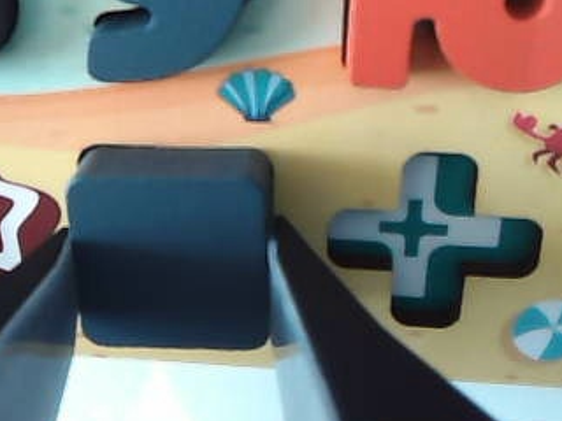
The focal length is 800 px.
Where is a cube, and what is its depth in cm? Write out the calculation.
Position in the image: (172, 246)
Edges: (171, 146), (171, 348)
Size in pixels = 348 - 146 = 202 px
Real size ≈ 3.2 cm
Depth = focal length × real size / size in pixels = 800 × 3.2 / 202 = 12.7 cm
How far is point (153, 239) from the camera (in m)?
0.119
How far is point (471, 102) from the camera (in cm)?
12.6
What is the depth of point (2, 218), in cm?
15.6
